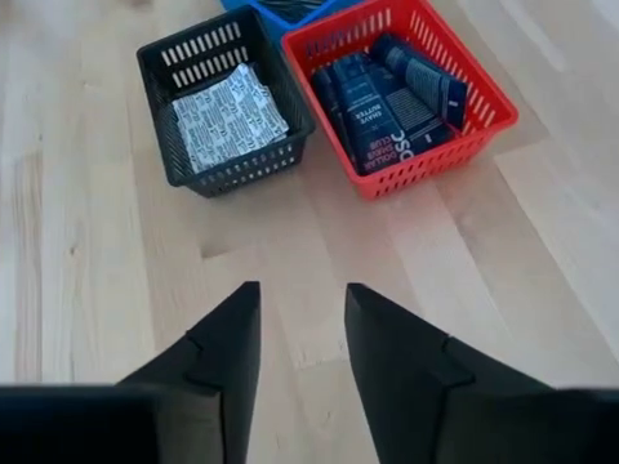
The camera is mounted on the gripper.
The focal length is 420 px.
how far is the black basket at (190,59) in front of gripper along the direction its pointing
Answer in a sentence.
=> For the fingertips to be even with the black basket at (190,59), the arm must advance 31.6cm.
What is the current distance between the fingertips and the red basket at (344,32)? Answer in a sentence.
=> The red basket at (344,32) is located 29.9cm from the end effector's fingertips.
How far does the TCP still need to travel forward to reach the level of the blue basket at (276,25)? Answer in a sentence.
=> The forward distance from the fingertips along the gripper's axis to the blue basket at (276,25) is 28.6cm.
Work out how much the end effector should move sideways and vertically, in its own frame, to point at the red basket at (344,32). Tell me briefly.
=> It's 5.2cm right and 8.8cm up in the gripper's frame.
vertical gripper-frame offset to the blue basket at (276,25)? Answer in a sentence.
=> To line the gripper up with the blue basket at (276,25) in its own frame, it must move 9.5cm up.
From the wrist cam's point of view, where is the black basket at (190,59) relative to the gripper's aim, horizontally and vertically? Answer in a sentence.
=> The horizontal and vertical correction to target the black basket at (190,59) is 8.2cm left and 6.9cm up.
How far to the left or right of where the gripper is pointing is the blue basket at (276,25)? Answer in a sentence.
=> The off-center distance of the blue basket at (276,25) from the gripper centerline is 0.4cm left.
